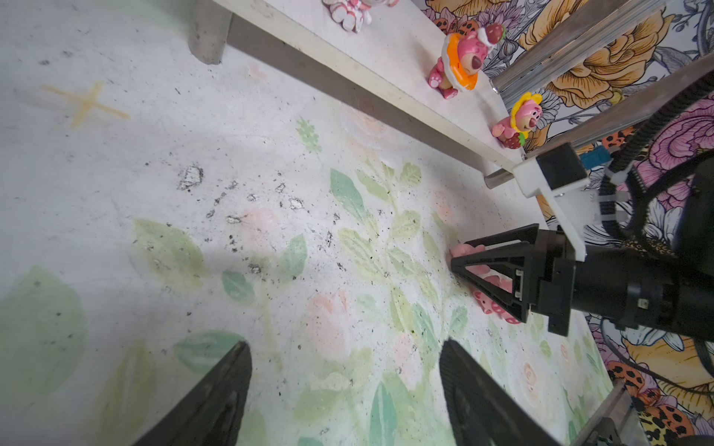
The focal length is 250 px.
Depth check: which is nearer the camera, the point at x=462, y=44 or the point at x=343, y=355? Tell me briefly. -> Should be the point at x=343, y=355.
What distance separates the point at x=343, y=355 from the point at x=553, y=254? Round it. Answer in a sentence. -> I'd say 20 cm.
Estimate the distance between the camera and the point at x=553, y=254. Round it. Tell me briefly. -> Maybe 22 cm.
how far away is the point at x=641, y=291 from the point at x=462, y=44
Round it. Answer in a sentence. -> I'd say 24 cm.
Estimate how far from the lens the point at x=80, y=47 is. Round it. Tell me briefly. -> About 14 cm from the camera.
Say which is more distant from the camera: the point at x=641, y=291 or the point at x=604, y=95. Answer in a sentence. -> The point at x=604, y=95 is farther.
